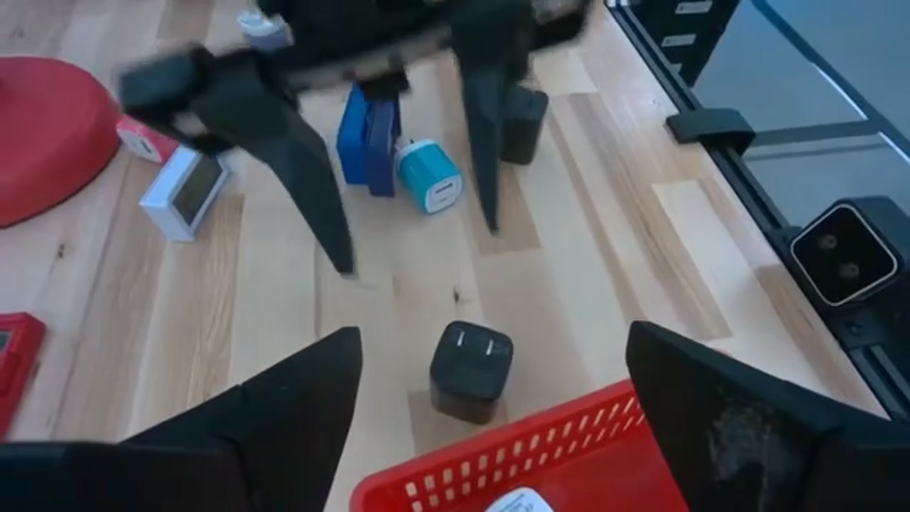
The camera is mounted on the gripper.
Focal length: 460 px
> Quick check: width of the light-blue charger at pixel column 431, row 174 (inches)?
1.3 inches
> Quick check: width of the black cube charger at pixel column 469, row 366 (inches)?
1.3 inches
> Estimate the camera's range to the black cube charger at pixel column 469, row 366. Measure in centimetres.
19.4 centimetres
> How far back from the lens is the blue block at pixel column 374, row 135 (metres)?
0.280 metres
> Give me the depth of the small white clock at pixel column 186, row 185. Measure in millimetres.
262 millimetres
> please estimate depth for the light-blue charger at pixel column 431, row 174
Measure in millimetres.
271 millimetres
